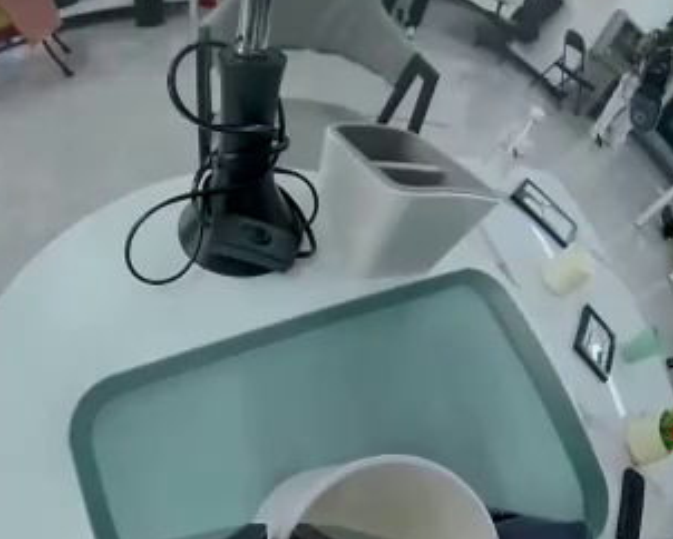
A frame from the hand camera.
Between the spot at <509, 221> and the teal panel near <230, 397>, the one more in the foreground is the teal panel near <230, 397>.
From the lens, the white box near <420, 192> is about 20.4 centimetres away.
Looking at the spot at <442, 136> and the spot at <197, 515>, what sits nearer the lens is the spot at <197, 515>.
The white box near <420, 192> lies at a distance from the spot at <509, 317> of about 15.0 centimetres.
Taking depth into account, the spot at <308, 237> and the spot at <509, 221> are 73.8 centimetres apart.
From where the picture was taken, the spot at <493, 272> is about 30.1 centimetres away.
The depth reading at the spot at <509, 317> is 28.1 centimetres.
